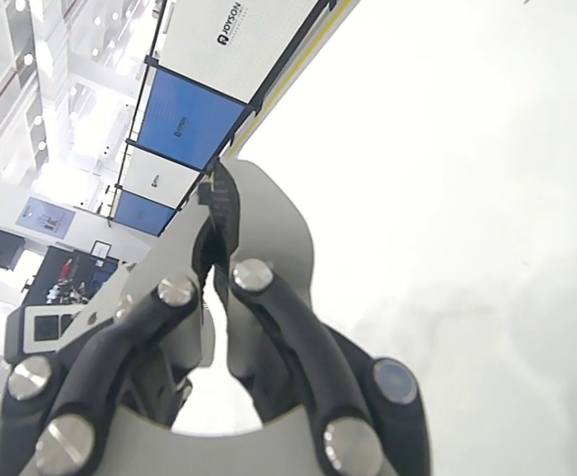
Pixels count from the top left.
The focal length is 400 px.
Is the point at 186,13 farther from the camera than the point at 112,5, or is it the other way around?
The point at 112,5
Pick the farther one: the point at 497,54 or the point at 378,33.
The point at 378,33
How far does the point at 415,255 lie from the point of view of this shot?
Around 0.25 metres
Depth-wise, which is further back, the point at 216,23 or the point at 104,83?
The point at 104,83
